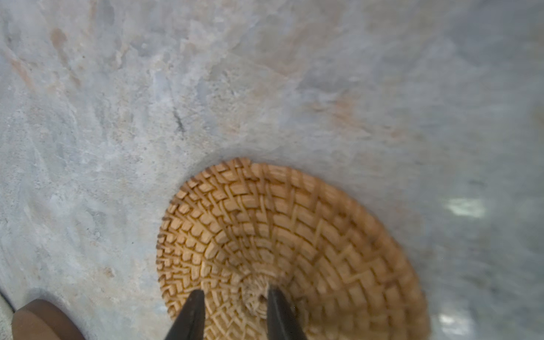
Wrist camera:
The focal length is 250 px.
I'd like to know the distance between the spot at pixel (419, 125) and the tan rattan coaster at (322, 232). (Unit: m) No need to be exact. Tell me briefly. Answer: They're about 0.04 m apart.
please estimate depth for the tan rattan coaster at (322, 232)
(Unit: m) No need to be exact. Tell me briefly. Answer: It's roughly 0.08 m from the lens.
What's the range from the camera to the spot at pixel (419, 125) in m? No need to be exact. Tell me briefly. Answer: Its depth is about 0.07 m.
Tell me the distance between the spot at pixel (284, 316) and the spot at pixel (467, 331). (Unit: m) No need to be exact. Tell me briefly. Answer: The distance is about 0.05 m.
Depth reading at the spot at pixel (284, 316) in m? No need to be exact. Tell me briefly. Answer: It's 0.08 m away.
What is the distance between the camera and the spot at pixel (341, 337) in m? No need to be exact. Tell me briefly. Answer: The camera is 0.09 m from the spot at pixel (341, 337).
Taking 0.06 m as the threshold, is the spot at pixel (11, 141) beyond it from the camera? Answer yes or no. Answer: Yes
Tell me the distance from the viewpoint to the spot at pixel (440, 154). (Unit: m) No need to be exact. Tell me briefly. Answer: Looks like 0.07 m.
